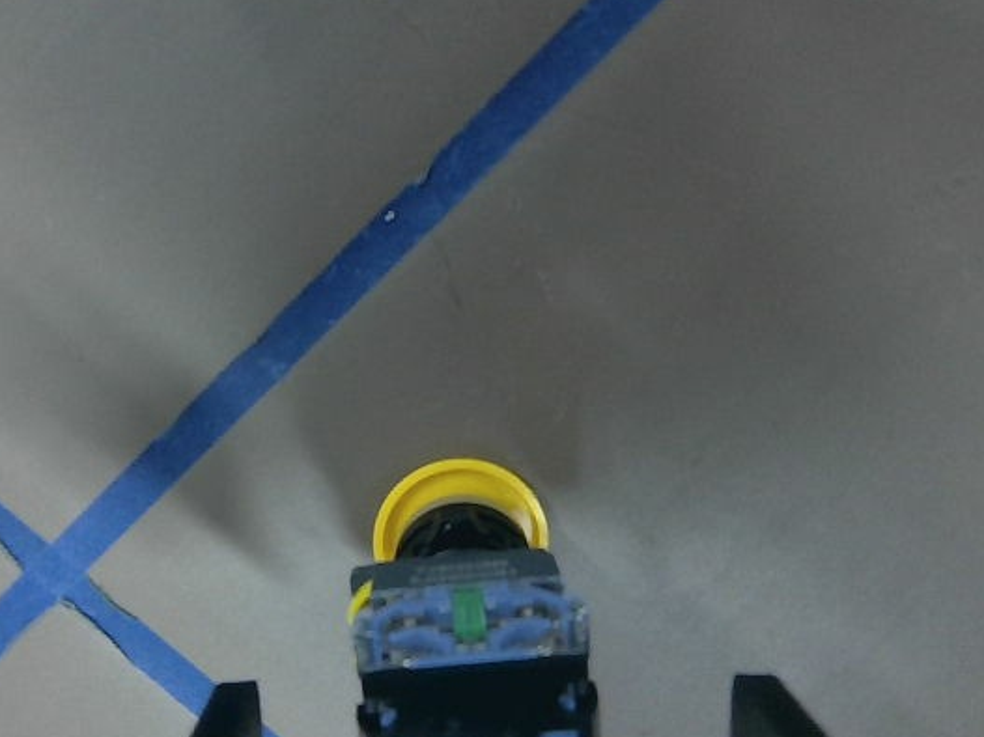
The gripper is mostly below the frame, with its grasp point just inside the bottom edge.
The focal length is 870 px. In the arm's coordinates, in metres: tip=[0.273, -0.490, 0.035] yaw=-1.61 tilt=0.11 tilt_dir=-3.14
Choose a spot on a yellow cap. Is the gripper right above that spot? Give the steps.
Yellow cap: at (462, 480)
Spot straight below the gripper: (490, 705)
Error right in the picture ≈ -0.003 m
Error up in the picture ≈ 0.032 m
Picture right, in the arm's axes = (cos(yaw), sin(yaw)) = (cos(-1.61), sin(-1.61)) = (-0.039, -0.999)
Picture up, in the arm's axes = (-sin(yaw), cos(yaw)) = (0.999, -0.039)
Move = error right × picture right + error up × picture up = -0.003 × (-0.039, -0.999) + 0.032 × (0.999, -0.039) = (0.032, 0.002) m
New position = tip + move = (0.273, -0.490) + (0.032, 0.002) = (0.305, -0.488) m
Length of the move = √(0.032² + 0.002²) = 0.032 m
Lined up (within 0.02 m)? 0.032 ≥ 0.02, so no
